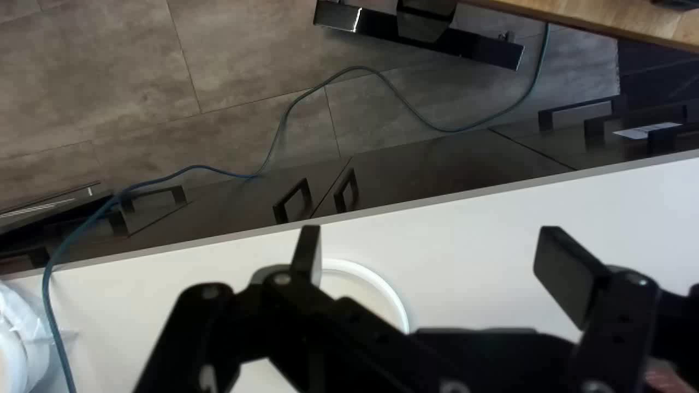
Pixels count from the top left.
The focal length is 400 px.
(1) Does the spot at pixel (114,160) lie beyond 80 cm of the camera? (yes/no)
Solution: yes
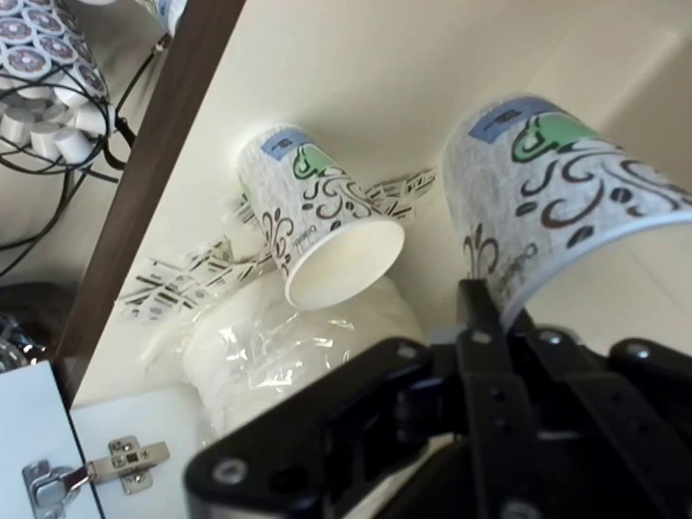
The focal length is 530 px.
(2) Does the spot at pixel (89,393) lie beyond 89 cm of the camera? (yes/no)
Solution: no
